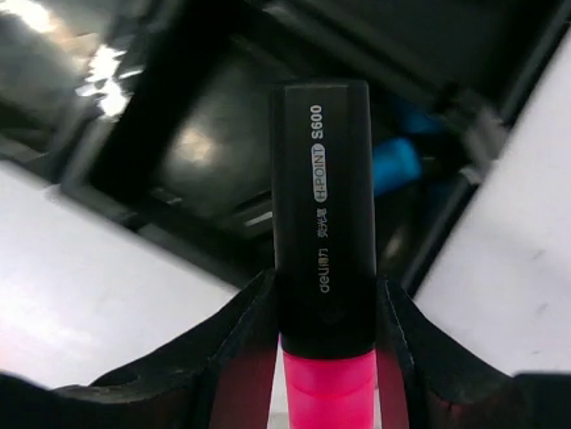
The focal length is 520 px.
Q: What's the distance to the black four-compartment tray seen at <138, 144> from the camera position, in centimetres? A rough figure will do. Just the number.
A: 26
Q: Camera distance of the pink cap seen at <332, 399>, in centimetres? A rough figure will do. Just the number.
A: 14
Q: how much behind the point at <322, 382> is the blue-capped highlighter seen at <395, 159>
Measure in centimetres. A rough figure will do. Just the number.
A: 15
